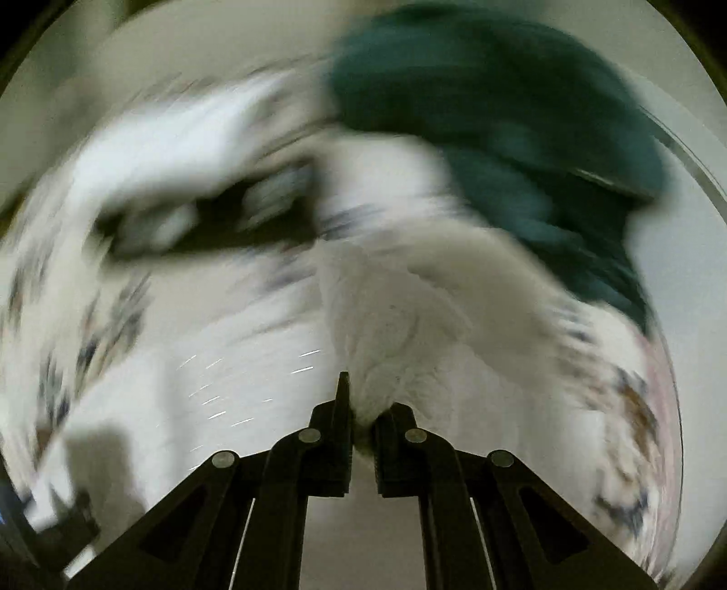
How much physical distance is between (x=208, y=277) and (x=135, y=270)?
0.106 m

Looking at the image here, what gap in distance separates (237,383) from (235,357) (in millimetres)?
22

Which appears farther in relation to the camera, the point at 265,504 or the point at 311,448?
the point at 311,448

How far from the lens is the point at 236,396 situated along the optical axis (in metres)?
0.193

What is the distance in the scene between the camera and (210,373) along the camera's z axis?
0.200 meters

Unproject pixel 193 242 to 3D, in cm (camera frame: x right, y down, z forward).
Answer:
(-18.2, -6.5, 25.1)

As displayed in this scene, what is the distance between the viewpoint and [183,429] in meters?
0.173

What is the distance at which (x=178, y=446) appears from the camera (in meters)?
0.165

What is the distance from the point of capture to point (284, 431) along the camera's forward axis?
17.7 cm

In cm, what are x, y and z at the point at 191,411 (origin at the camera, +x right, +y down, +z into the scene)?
(-14.0, 8.8, 18.2)

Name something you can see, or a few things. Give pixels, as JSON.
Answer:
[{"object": "white garment", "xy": [409, 327]}, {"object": "dark green garment", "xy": [523, 135]}]

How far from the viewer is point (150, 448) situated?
157 mm

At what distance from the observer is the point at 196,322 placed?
0.219m

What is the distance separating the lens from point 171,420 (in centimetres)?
17.4

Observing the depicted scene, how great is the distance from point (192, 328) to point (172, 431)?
0.094 meters

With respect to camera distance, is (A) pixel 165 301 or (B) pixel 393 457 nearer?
(B) pixel 393 457

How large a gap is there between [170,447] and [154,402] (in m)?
0.042

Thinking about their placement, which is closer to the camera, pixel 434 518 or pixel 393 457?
pixel 434 518
